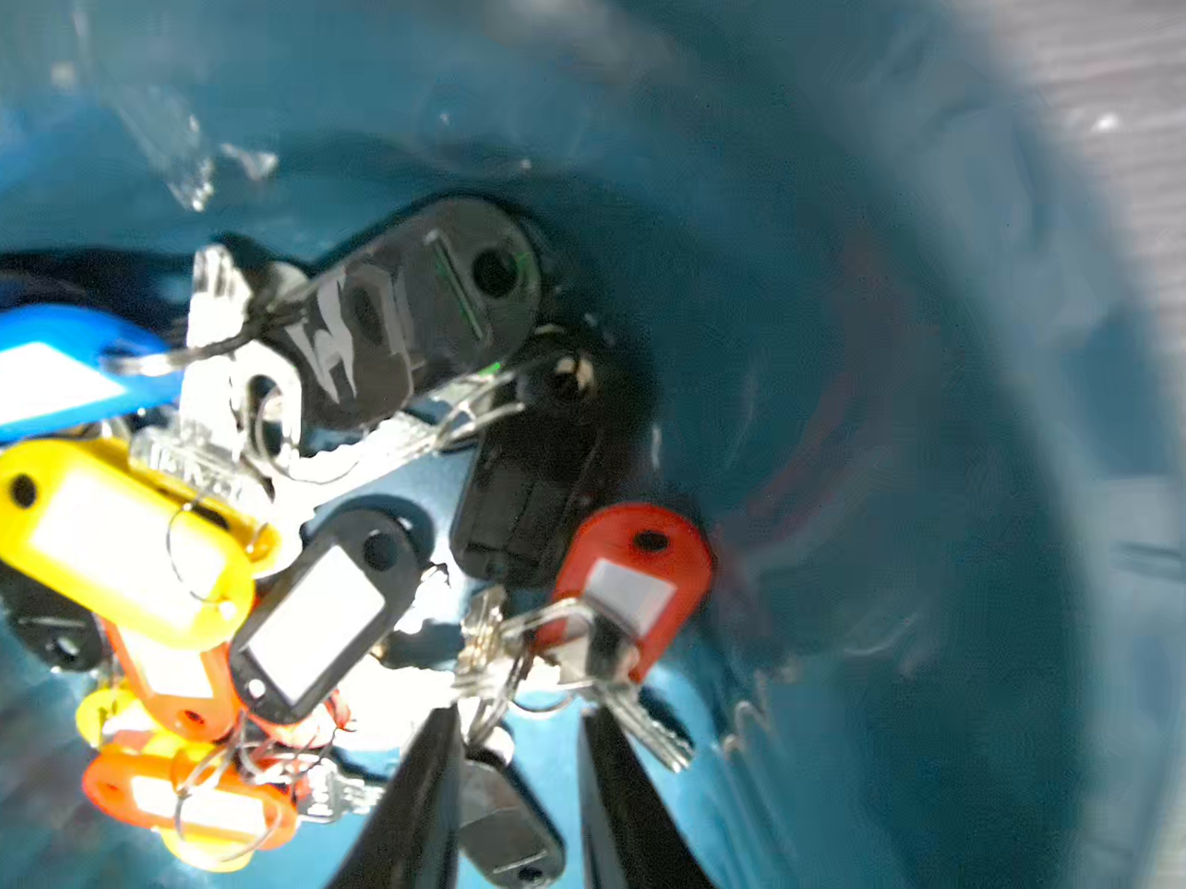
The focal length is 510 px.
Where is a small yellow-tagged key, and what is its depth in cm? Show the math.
Pixel: (77, 524)
Edges: (81, 603), (148, 486)
Apparent span = sqrt((148 - 81)**2 + (603 - 486)**2) = 135 px
Physical span ~ 2.3 cm
Distance from the camera = focal length * physical span / apparent span = 510 * 2.3 / 135 = 8.7 cm
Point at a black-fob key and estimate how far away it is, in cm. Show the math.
Pixel: (338, 599)
Edges: (278, 576), (366, 653)
Apparent span = sqrt((366 - 278)**2 + (653 - 576)**2) = 117 px
Physical span ~ 2.1 cm
Distance from the camera = focal length * physical span / apparent span = 510 * 2.1 / 117 = 9.2 cm
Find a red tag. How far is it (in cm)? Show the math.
Pixel: (638, 559)
Edges: (574, 537), (686, 619)
Apparent span = sqrt((686 - 574)**2 + (619 - 537)**2) = 139 px
Physical span ~ 2.5 cm
Distance from the camera = focal length * physical span / apparent span = 510 * 2.5 / 139 = 9.2 cm
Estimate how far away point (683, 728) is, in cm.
10.8
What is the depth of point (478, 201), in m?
0.07
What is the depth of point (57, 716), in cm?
10.7
